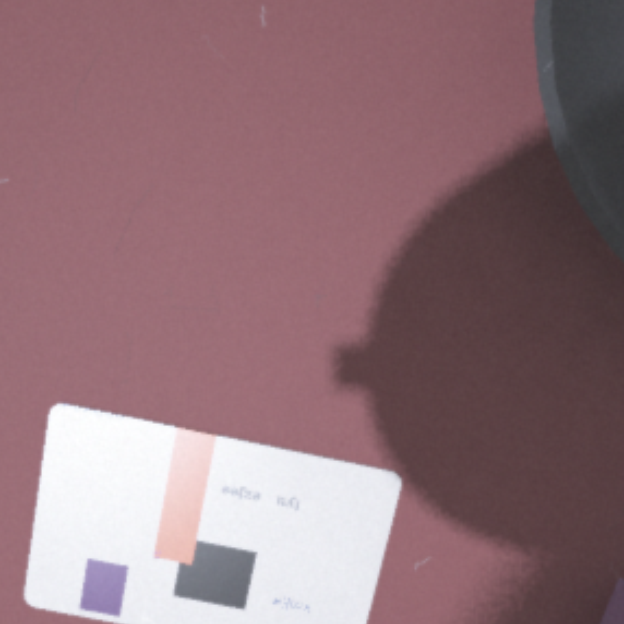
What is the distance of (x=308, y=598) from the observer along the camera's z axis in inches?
8.21

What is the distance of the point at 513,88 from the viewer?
0.19 meters

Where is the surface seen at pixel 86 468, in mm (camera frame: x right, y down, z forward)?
(-55, 38, 204)

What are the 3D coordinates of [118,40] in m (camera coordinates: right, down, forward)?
(-0.041, -0.058, 0.192)

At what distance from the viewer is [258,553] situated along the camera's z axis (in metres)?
0.21

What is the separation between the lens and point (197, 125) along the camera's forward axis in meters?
0.20

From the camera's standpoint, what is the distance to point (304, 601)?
0.21 m

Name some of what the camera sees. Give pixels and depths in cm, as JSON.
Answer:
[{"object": "card", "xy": [206, 535], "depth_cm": 20.6}]

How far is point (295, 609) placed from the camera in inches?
8.22

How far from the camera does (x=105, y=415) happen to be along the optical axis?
0.20m

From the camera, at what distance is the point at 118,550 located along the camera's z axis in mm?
207
